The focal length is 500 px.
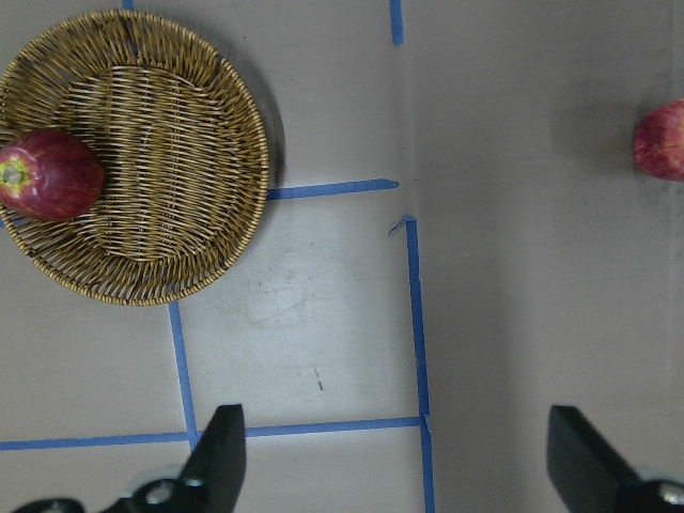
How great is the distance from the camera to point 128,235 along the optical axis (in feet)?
1.557

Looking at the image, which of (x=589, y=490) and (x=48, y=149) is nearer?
(x=589, y=490)

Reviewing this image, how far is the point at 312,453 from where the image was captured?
20.27 inches

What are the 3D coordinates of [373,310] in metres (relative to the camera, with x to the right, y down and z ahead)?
(0.022, 0.053, 0.486)

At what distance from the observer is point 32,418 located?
0.521 m

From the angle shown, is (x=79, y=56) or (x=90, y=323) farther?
(x=90, y=323)

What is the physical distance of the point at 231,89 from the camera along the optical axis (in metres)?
0.427

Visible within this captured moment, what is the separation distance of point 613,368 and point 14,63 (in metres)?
0.610

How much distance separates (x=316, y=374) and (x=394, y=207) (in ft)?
0.601

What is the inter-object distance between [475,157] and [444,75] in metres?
0.078

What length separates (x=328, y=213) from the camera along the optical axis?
472mm

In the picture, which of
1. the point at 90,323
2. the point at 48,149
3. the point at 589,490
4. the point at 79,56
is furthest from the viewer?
the point at 90,323

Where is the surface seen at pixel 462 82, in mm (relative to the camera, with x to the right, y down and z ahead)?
(99, -155, 446)

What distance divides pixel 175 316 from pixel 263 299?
90 millimetres

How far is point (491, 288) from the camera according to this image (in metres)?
0.477

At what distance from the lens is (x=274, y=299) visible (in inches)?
19.23

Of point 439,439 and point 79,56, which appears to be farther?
point 439,439

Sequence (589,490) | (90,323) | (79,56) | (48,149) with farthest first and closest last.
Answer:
1. (90,323)
2. (79,56)
3. (48,149)
4. (589,490)

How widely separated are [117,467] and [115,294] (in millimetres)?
205

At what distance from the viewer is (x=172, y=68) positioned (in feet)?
1.466

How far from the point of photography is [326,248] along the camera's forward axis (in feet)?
1.567

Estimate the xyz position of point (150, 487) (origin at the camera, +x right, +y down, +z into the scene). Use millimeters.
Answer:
(-41, 47, 101)

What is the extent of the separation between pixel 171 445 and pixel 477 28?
503mm
